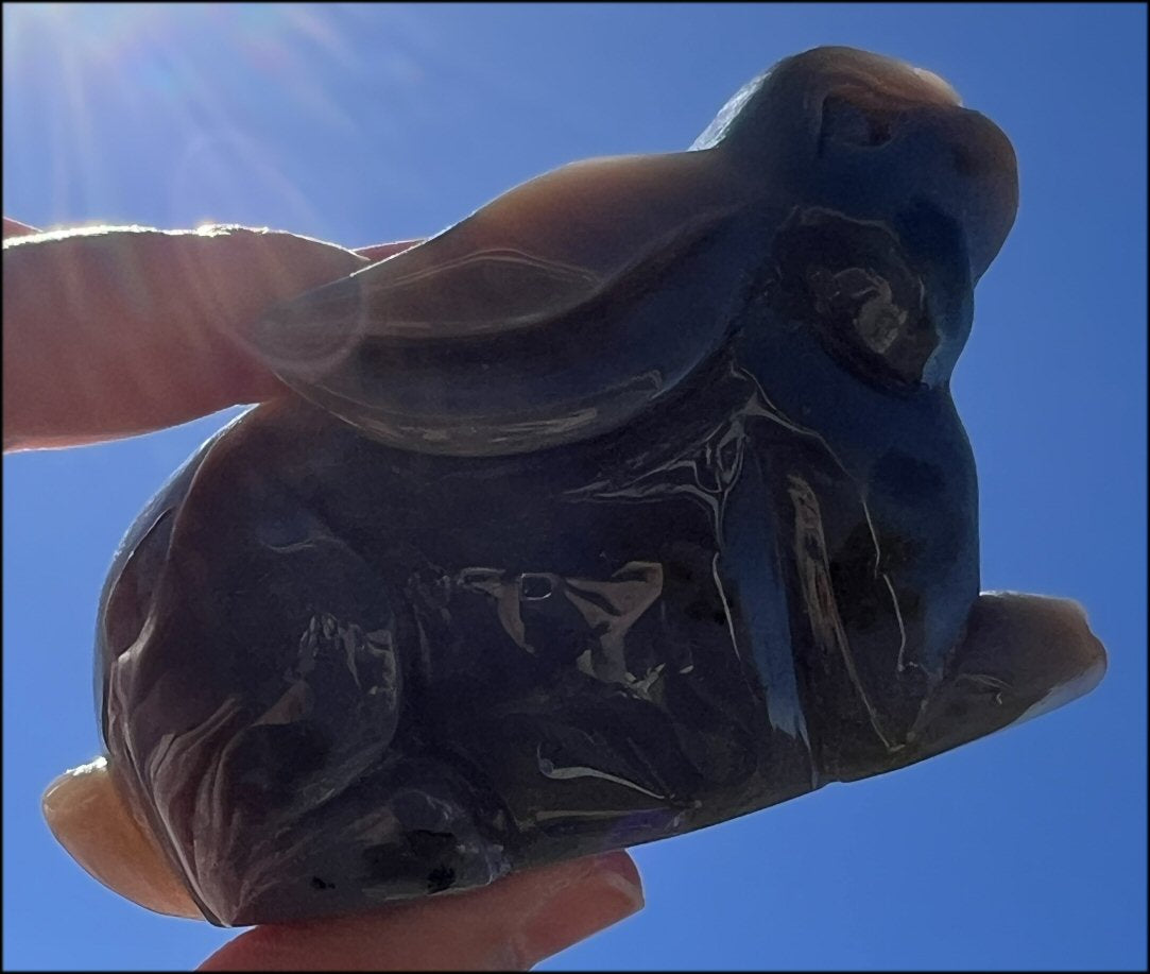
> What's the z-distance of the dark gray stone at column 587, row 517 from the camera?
0.128 metres
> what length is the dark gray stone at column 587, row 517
0.080 metres
